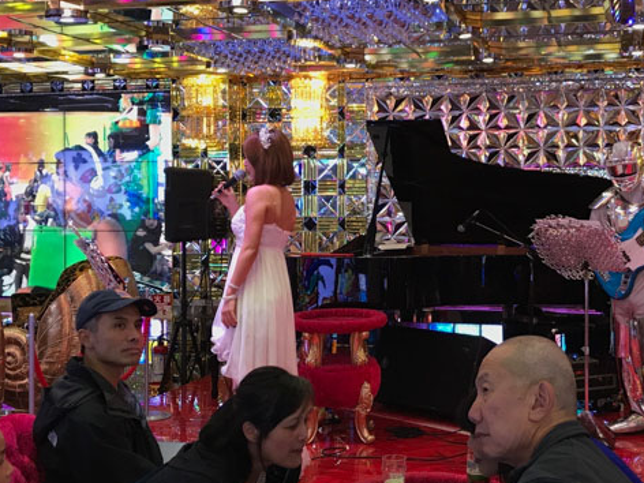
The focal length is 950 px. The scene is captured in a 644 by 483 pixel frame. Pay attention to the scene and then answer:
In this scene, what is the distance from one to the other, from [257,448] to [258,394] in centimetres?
17

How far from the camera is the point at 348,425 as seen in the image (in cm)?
803

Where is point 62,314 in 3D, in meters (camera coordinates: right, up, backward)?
(-1.80, -0.51, -6.82)

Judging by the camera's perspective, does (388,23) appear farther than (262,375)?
Yes

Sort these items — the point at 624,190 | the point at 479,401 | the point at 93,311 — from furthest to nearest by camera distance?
the point at 624,190
the point at 93,311
the point at 479,401

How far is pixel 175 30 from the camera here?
9599mm

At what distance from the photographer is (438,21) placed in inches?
356

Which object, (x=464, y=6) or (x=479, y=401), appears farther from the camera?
(x=464, y=6)

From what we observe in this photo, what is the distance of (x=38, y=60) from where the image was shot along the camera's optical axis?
11514 mm

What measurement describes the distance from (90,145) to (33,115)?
96 cm

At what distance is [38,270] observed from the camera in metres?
13.1

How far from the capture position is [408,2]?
8338mm

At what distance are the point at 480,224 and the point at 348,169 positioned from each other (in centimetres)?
383

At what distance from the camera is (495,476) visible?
11.9ft

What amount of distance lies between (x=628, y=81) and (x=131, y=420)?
8603 millimetres

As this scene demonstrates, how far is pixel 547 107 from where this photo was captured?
35.9 feet

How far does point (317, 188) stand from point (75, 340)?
17.8ft

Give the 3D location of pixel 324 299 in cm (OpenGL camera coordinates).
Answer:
(2, -48, -789)

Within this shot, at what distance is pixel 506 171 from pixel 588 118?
9.32 feet

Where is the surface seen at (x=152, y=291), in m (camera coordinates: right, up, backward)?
(-2.17, -0.64, -12.50)

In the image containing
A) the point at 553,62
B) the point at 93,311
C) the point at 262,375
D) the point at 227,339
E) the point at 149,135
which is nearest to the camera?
the point at 262,375

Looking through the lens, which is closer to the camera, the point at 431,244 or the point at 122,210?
the point at 431,244

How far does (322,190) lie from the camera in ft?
38.7
